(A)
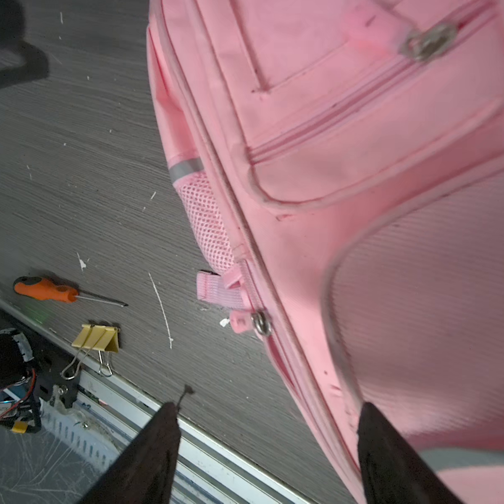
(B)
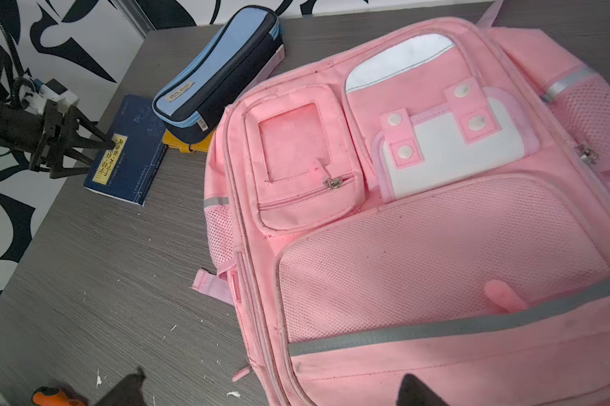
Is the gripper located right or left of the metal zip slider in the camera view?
Left
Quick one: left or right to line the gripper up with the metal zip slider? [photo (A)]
Right
